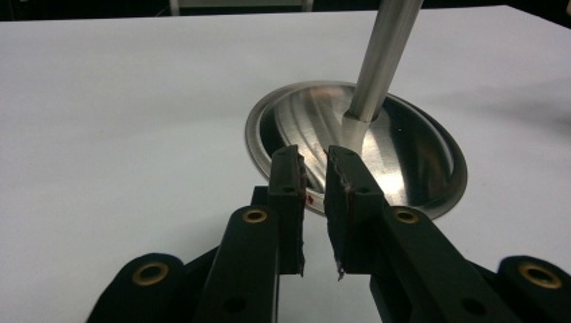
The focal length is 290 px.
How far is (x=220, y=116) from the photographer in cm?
20.0

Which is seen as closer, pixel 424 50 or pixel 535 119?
pixel 535 119

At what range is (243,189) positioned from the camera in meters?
0.155

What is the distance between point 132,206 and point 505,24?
0.580m

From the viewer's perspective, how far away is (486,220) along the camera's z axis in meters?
0.158

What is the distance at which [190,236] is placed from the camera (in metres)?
0.132

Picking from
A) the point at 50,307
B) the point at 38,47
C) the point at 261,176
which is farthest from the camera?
the point at 38,47

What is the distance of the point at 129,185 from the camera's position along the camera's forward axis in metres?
0.149

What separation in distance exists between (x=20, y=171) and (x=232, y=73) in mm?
156

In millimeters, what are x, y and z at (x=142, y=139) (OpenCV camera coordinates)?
(-86, -13, 176)

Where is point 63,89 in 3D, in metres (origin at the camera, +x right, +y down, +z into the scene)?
(-0.155, -0.051, 0.204)

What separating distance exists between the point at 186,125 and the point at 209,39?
14.2 cm

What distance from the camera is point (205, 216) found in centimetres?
14.1

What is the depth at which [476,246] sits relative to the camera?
0.472 ft

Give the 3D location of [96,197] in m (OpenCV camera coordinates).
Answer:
(-0.092, 0.018, 0.142)

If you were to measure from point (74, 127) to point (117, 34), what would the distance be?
14.5cm

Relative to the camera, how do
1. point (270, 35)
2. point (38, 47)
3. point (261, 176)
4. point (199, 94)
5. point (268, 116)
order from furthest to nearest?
point (270, 35) → point (38, 47) → point (199, 94) → point (268, 116) → point (261, 176)

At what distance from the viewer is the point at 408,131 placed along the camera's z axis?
0.632 ft

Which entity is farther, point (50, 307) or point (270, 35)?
point (270, 35)

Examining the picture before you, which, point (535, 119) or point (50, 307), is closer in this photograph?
point (50, 307)

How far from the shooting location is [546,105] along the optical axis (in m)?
0.267

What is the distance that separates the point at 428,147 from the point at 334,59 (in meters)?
0.144

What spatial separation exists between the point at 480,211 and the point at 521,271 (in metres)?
0.126
